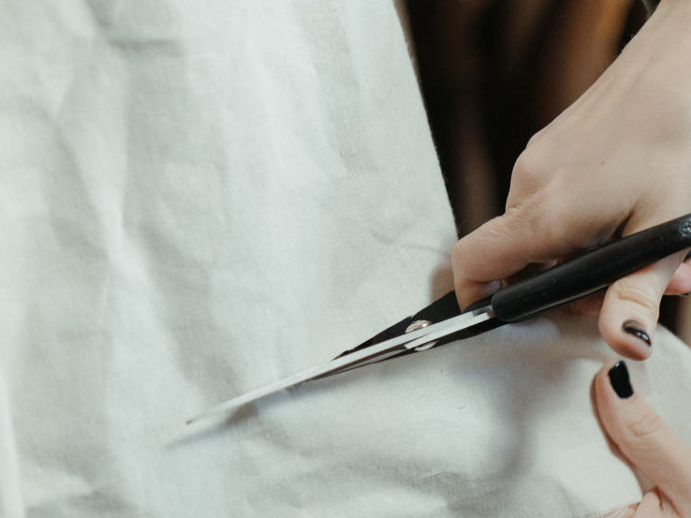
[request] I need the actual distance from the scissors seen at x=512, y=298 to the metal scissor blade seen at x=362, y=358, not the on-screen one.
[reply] The distance is about 59 millimetres.
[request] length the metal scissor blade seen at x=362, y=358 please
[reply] 120 millimetres or so.
